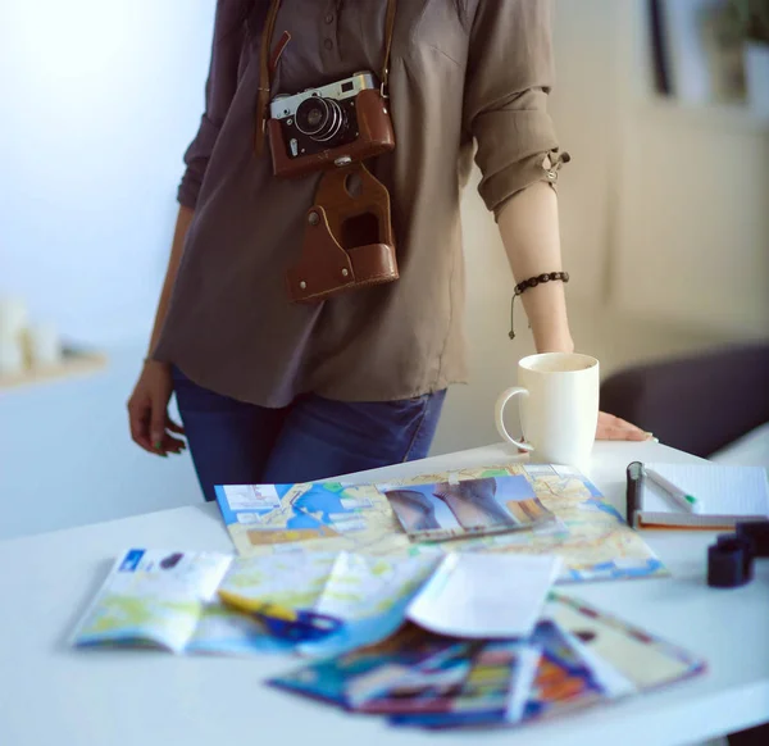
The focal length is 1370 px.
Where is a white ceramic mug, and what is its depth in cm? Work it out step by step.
Location: (555, 406)
Opposite edges: (553, 463), (558, 353)
Apparent size = √((558 - 553)² + (463 - 353)²) = 110 px
True size ≈ 10.7 cm
Distance = focal length × true size / apparent size = 1370 × 10.7 / 110 = 133.3 cm
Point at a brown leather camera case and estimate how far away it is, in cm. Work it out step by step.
Location: (335, 233)
Opposite edges: (319, 300), (369, 172)
Apparent size = √((369 - 319)² + (300 - 172)²) = 137 px
True size ≈ 15.4 cm
Distance = focal length × true size / apparent size = 1370 × 15.4 / 137 = 154.0 cm
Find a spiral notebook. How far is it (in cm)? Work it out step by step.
Location: (708, 491)
Opposite edges: (627, 496), (768, 495)
Apparent size = √((768 - 627)² + (496 - 495)²) = 141 px
True size ≈ 12.6 cm
Distance = focal length × true size / apparent size = 1370 × 12.6 / 141 = 122.4 cm
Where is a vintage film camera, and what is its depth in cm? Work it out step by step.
Location: (330, 126)
Opposite edges: (271, 146), (386, 107)
Apparent size = √((386 - 271)² + (146 - 107)²) = 121 px
True size ≈ 13.5 cm
Distance = focal length × true size / apparent size = 1370 × 13.5 / 121 = 152.9 cm
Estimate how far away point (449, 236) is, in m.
1.58
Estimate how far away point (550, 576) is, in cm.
108.1
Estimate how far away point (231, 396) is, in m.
1.62
